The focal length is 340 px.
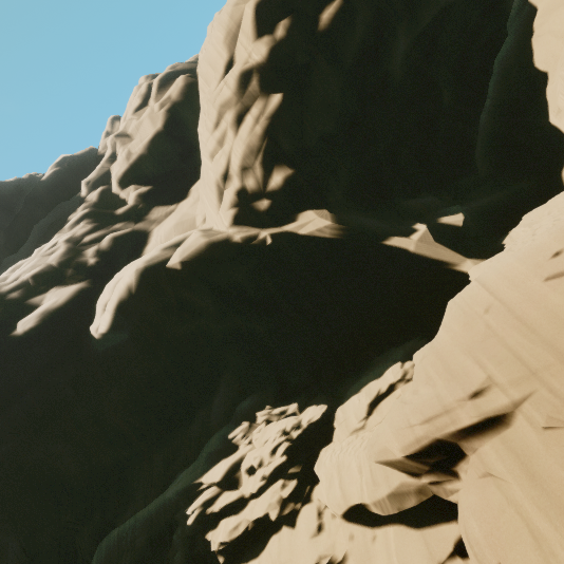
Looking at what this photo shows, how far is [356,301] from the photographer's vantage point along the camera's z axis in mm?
18355

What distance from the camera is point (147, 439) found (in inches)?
887

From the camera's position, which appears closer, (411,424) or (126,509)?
(411,424)

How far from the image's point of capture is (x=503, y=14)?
23.9 metres

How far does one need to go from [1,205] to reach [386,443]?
2713 inches

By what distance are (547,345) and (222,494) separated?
13760 millimetres

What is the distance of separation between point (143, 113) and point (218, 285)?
3264cm

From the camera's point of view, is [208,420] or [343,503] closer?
[343,503]

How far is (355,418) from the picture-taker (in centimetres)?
1393

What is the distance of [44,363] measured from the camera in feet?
87.7

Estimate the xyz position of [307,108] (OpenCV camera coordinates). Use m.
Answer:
(1.75, -11.50, 23.09)

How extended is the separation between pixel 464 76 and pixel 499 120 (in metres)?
7.21

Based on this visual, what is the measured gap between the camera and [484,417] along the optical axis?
8219 mm

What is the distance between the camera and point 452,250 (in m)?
15.9

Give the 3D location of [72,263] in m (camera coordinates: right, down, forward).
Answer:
(-20.94, -1.77, 34.30)

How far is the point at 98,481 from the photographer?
22.7 m

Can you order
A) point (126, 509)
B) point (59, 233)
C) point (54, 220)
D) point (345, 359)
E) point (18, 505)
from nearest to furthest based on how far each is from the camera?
point (345, 359) < point (126, 509) < point (18, 505) < point (59, 233) < point (54, 220)

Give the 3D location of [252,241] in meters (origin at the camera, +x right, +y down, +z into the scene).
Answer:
(-1.75, -2.43, 20.80)

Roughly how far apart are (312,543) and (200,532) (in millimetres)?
5878

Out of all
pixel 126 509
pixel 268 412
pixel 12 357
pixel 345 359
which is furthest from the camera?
pixel 12 357

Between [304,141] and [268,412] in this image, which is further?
[304,141]

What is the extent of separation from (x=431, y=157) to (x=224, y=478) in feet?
73.5

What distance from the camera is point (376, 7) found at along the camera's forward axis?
2295cm
